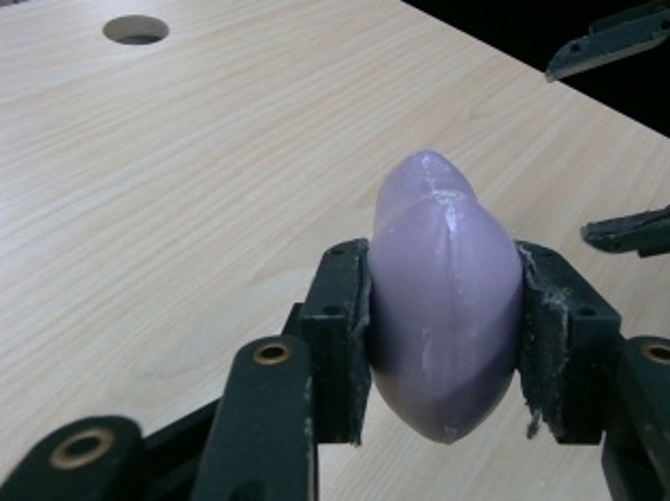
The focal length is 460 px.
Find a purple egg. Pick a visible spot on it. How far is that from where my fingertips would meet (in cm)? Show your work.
Where the fingertips would meet: at (440, 276), depth: about 11.4 cm
Purple egg: at (442, 261), depth: about 7.9 cm
Forward = object depth - fingertip depth = 7.9 - 11.4 = -3.5 cm
Right of the fingertips: about -0.3 cm
Down from the fingertips: about -0.5 cm
Distance = sqrt(forward^2 + right^2 + down^2) = sqrt((-3.5)^2 + (-0.3)^2 + (-0.5)^2) = 3.5 cm
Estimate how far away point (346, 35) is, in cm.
45.2
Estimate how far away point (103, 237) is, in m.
0.257
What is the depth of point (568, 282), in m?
0.084
